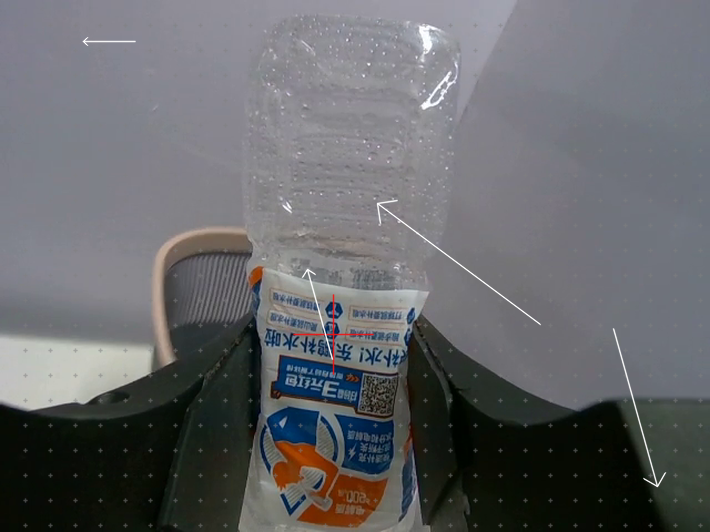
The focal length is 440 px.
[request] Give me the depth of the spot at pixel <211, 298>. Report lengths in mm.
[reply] about 466 mm
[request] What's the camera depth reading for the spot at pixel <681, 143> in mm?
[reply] about 360 mm
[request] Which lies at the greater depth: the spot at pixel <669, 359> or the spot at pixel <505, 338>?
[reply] the spot at pixel <505, 338>
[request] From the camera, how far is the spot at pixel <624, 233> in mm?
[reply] about 390 mm
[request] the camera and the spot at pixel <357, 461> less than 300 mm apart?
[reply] yes
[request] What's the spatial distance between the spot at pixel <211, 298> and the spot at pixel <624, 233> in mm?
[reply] about 410 mm
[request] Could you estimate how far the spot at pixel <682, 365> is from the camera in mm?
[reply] about 326 mm
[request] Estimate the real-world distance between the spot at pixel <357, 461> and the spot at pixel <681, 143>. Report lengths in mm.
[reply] about 399 mm
